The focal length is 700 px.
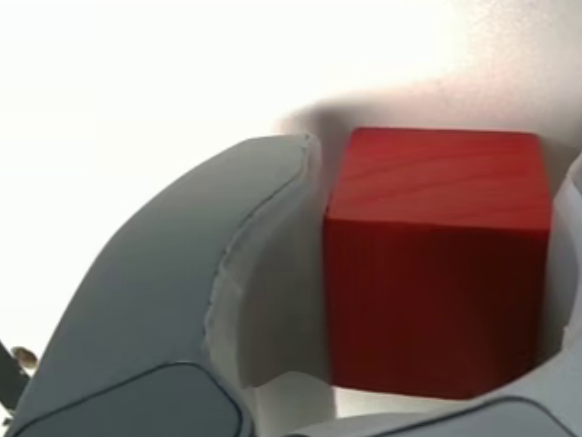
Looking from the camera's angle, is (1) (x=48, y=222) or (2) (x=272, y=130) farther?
(1) (x=48, y=222)

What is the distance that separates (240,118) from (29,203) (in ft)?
0.224

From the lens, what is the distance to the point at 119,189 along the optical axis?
0.589 ft

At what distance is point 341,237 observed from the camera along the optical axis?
118 millimetres

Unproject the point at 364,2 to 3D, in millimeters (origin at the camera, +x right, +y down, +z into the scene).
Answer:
(15, -44, 140)

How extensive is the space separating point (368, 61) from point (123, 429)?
9.9 cm

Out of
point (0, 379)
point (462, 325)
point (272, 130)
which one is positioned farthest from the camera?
point (0, 379)

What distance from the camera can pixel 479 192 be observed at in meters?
0.122

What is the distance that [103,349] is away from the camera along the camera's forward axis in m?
0.080

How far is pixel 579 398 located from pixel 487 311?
55 millimetres

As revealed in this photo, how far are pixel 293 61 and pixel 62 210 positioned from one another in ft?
0.258

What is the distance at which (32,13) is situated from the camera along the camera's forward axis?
6.28 inches

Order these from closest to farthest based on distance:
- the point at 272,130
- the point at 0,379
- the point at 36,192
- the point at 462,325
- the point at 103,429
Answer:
1. the point at 103,429
2. the point at 462,325
3. the point at 272,130
4. the point at 36,192
5. the point at 0,379

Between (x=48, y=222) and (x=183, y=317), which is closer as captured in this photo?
(x=183, y=317)

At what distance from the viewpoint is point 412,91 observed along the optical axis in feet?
0.483

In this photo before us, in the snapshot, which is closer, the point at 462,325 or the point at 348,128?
the point at 462,325

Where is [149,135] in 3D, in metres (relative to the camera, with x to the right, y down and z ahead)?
(-0.034, -0.020, 0.169)

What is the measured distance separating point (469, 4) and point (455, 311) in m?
0.061

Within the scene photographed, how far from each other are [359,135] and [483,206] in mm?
39

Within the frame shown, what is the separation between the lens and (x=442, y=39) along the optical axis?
0.140m

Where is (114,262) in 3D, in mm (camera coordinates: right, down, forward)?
(-23, 6, 93)

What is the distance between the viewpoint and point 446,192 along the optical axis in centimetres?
12.3

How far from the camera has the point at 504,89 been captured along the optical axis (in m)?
0.142
